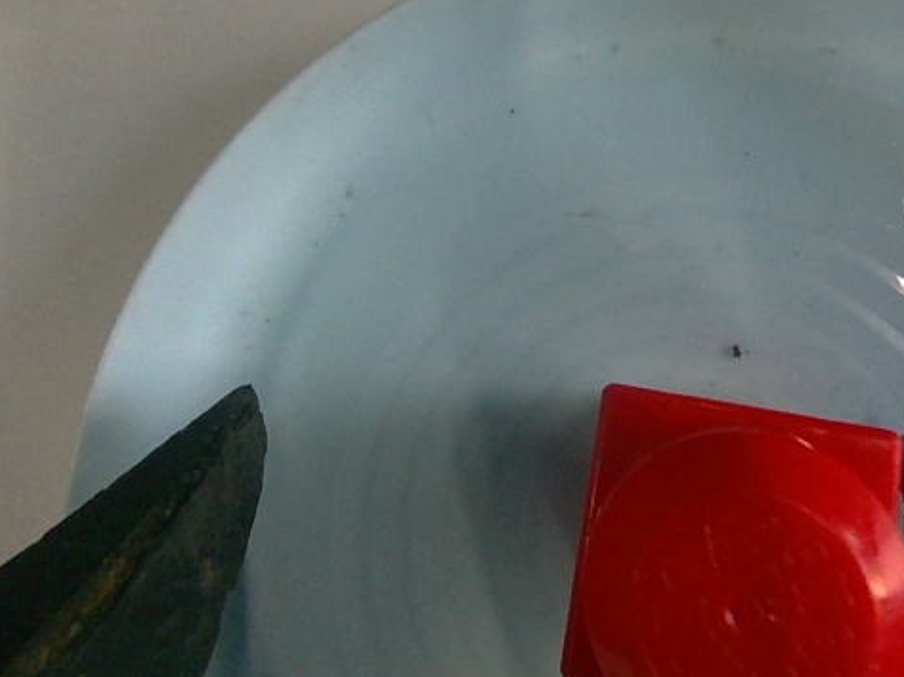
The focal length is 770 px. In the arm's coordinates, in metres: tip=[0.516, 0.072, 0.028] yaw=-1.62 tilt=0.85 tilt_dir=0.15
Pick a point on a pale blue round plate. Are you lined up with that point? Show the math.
Pale blue round plate: at (633, 152)
Where the gripper would land, going straight down: (582, 416)
Error right in the image ≈ 0.007 m
Error up in the image ≈ 0.044 m
Image right, in the arm's axes = (cos(yaw), sin(yaw)) = (cos(-1.62), sin(-1.62)) = (-0.049, -0.999)
Image up, in the arm's axes = (-sin(yaw), cos(yaw)) = (0.999, -0.049)
Move = error right × image right + error up × image up = 0.007 × (-0.049, -0.999) + 0.044 × (0.999, -0.049) = (0.044, -0.009) m
Target = tip + move = (0.516, 0.072) + (0.044, -0.009) = (0.560, 0.063) m
Length of the move = √(0.044² + (-0.009)²) = 0.045 m
Lined up (within 0.02 m)? 0.045 ≥ 0.02, so no
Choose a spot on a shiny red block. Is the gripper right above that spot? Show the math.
Shiny red block: at (742, 561)
Where the gripper would land, going straight down: (582, 416)
Error right in the image ≈ 0.018 m
Error up in the image ≈ -0.015 m
Image right, in the arm's axes = (cos(yaw), sin(yaw)) = (cos(-1.62), sin(-1.62)) = (-0.049, -0.999)
Image up, in the arm's axes = (-sin(yaw), cos(yaw)) = (0.999, -0.049)
Move = error right × image right + error up × image up = 0.018 × (-0.049, -0.999) + (-0.015) × (0.999, -0.049) = (-0.016, -0.017) m
Target = tip + move = (0.516, 0.072) + (-0.016, -0.017) = (0.500, 0.055) m
Length of the move = √((-0.016)² + (-0.017)²) = 0.023 m
Lined up (within 0.02 m)? 0.023 ≥ 0.02, so no
